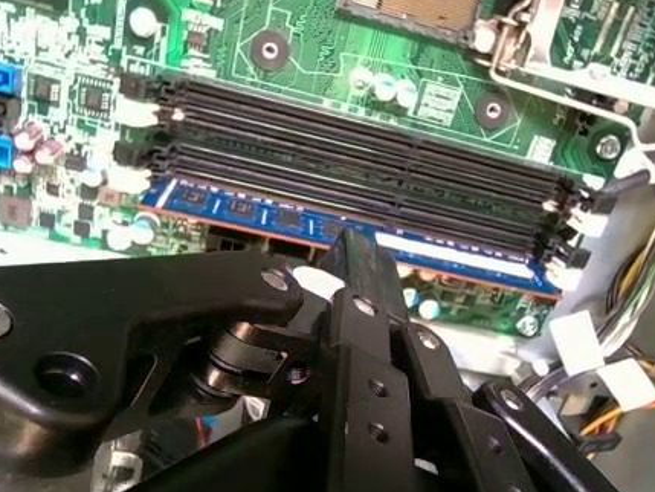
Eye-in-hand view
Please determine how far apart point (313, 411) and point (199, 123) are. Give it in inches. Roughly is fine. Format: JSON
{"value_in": 5}
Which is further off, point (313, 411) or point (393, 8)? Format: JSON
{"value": "point (393, 8)"}
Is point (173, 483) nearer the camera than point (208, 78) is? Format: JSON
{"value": true}
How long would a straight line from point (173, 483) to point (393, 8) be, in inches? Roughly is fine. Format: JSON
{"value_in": 6}
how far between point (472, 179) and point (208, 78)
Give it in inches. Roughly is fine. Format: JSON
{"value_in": 4}
